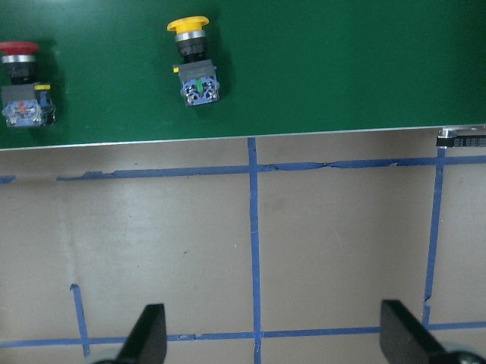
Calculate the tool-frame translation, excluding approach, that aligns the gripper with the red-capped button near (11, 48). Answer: left 23.4 centimeters, then up 16.4 centimeters
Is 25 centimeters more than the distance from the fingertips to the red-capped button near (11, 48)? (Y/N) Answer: N
